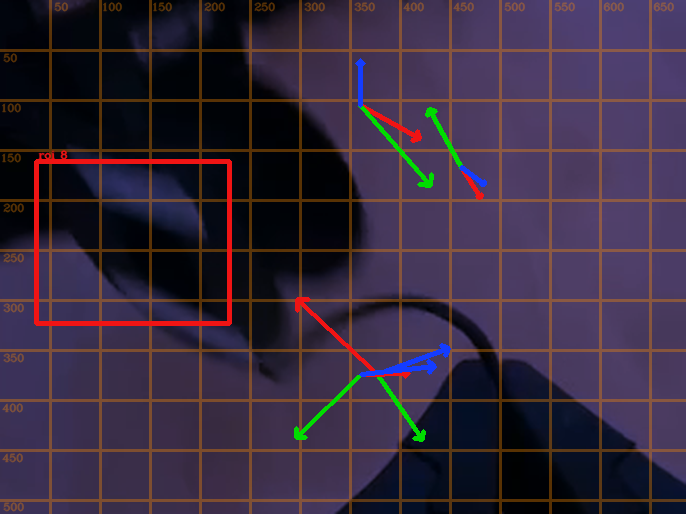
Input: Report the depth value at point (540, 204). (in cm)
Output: Seen from the camera, point (540, 204) lies at a depth of 29.8 centimeters.
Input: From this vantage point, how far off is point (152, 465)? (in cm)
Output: Measured from the camera, point (152, 465) is 26.9 centimeters away.
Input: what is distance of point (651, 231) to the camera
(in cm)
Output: The distance from the camera to point (651, 231) is 27.2 centimeters.
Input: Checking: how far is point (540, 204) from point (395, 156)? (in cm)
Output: The Euclidean distance from point (540, 204) to point (395, 156) measures 8.2 centimeters.
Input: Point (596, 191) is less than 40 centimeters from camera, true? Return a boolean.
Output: True
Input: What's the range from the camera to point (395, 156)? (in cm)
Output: Along the camera's viewing axis, point (395, 156) is 34.4 centimeters out.
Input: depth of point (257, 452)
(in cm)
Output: The distance from the camera to point (257, 452) is 26.0 centimeters.
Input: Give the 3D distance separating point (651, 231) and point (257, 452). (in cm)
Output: Between point (651, 231) and point (257, 452), the distance is 18.4 centimeters.
